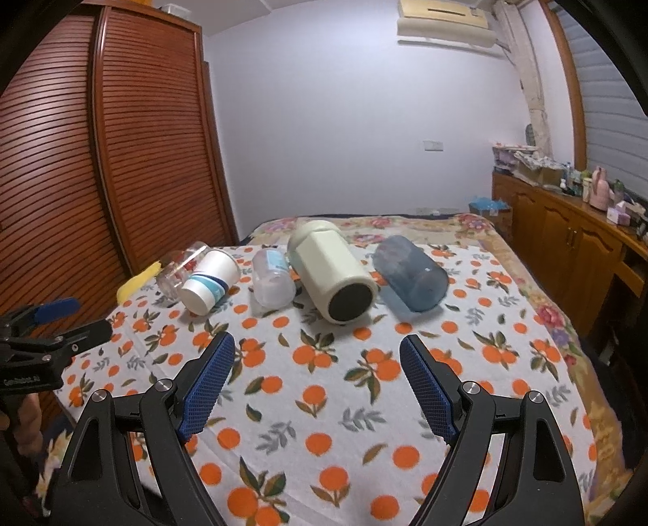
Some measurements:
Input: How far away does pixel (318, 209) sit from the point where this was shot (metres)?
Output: 2.292 m
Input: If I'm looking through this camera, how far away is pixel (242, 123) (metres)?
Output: 1.989 m
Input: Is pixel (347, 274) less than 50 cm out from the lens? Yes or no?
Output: yes
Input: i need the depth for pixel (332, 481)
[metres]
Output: 0.131 m
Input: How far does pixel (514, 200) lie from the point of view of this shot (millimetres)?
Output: 1434 mm
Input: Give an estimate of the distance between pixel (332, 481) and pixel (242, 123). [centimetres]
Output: 250.5 cm
